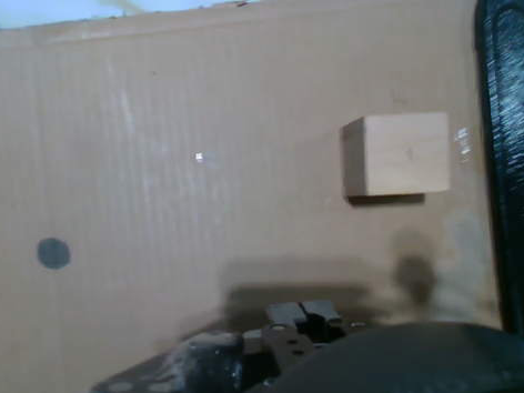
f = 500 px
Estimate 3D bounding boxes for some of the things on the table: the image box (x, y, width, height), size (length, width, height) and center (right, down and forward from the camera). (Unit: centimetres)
1. wooden cube: [342, 113, 108, 83]; [5.4, 4.7, 5.3]; [8.1, -2.4, 33.7] cm

